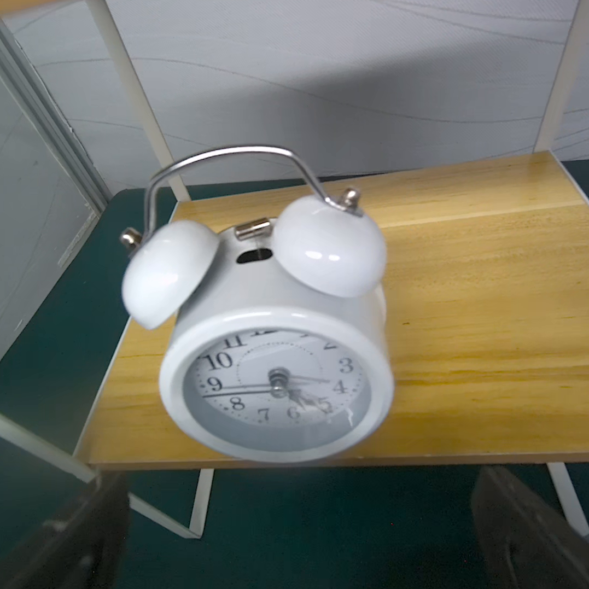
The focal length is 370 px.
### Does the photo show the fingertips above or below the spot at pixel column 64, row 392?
Below

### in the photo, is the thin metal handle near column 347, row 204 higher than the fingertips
Yes

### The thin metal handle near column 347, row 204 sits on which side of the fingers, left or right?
Right

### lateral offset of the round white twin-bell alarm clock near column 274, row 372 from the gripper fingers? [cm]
Left by 1.0 cm

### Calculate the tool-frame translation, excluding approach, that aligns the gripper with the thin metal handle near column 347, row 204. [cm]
Right by 1.2 cm, up by 6.0 cm

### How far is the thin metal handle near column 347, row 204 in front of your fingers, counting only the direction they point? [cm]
4.6 cm

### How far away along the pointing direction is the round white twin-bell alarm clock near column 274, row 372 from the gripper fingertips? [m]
0.040 m

